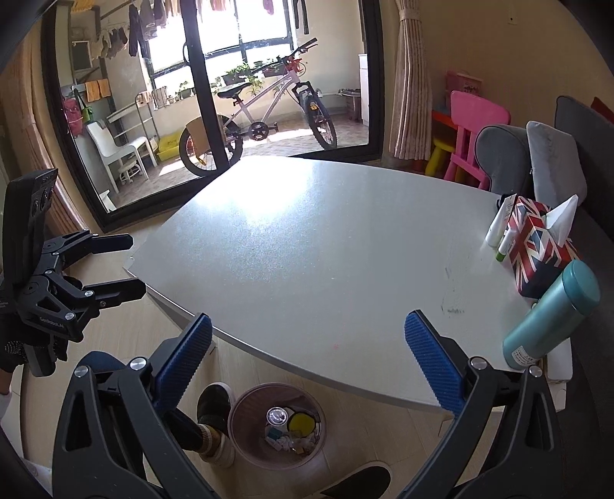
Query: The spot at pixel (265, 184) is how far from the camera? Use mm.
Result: ~595 millimeters
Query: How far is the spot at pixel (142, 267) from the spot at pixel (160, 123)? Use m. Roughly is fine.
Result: ~2.92 meters
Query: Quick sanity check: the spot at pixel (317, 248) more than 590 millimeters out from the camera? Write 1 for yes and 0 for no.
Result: 0
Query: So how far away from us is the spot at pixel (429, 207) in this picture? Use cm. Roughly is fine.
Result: ~46 centimeters
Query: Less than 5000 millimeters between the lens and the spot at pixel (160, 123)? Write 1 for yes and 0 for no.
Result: 1
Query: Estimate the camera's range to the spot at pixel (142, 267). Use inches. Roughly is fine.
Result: ~16 inches
